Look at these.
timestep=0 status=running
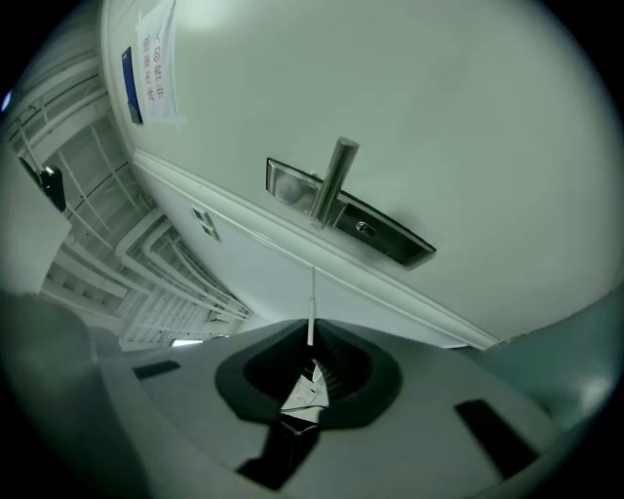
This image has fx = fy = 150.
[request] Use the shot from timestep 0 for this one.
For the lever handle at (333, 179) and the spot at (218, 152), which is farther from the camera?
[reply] The spot at (218, 152)
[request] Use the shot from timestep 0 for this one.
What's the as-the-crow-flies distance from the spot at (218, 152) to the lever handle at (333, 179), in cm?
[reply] Approximately 27.3 cm
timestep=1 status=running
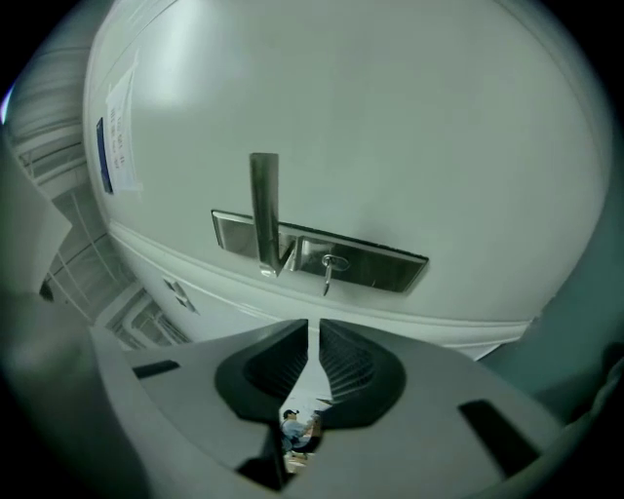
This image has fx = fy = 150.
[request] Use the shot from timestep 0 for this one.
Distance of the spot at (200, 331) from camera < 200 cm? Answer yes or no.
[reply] No
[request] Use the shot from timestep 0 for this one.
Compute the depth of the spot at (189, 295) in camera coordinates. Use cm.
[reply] Approximately 153.9 cm
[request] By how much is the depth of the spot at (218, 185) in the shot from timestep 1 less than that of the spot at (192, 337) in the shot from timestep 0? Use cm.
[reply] 204.6 cm
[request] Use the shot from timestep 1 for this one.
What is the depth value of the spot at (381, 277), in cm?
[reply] Approximately 19.5 cm
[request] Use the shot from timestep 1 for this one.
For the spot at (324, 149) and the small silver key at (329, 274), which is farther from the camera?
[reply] The small silver key at (329, 274)
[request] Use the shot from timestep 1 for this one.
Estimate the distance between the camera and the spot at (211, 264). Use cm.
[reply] Approximately 28.1 cm
